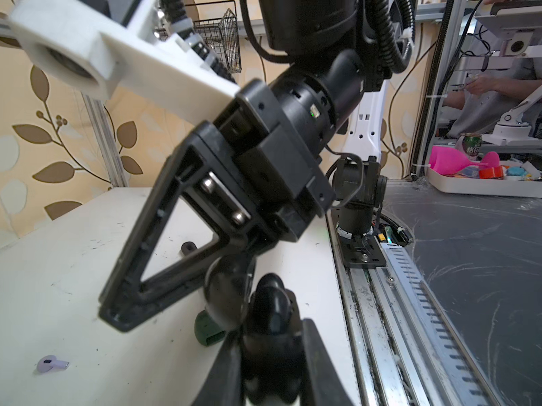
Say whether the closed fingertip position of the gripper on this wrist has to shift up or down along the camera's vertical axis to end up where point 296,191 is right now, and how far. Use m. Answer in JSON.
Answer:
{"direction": "up", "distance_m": 0.055}

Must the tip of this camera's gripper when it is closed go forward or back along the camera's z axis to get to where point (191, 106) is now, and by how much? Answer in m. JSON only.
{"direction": "forward", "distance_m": 0.025}

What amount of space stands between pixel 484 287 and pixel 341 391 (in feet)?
1.318

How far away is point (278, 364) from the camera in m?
0.066

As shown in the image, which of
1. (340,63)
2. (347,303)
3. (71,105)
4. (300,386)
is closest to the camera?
(300,386)

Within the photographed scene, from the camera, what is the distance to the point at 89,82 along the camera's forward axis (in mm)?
107

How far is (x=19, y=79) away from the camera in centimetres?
55.5

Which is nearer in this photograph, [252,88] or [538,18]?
[252,88]

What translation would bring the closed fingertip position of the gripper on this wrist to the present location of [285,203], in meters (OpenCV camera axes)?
(0.006, -0.051, 0.012)

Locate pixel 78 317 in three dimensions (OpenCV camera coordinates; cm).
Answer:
(-27.6, 15.3, 32.7)

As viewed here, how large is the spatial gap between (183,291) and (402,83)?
29.47 inches

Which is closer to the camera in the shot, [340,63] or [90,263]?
[340,63]

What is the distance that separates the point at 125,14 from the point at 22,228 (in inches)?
28.71

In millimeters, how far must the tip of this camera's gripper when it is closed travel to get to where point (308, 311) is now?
242

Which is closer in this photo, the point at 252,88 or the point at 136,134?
the point at 252,88

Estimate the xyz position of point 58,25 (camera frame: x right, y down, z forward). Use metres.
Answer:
(-0.078, -0.061, 0.084)

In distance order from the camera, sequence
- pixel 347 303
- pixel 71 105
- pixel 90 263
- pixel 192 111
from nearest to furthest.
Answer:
pixel 192 111, pixel 347 303, pixel 90 263, pixel 71 105

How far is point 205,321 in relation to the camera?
283 millimetres

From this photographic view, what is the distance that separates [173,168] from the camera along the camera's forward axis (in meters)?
0.096

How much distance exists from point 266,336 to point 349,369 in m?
0.239

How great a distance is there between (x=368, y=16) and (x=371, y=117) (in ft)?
0.773

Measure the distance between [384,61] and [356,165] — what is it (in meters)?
0.220

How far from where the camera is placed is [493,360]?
0.243 metres

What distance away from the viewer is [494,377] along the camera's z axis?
0.230m

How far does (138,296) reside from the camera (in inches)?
3.87

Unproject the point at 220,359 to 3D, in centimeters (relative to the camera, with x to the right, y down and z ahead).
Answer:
(-1.6, 4.6, 7.1)

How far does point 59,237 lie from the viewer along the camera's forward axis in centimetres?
52.0
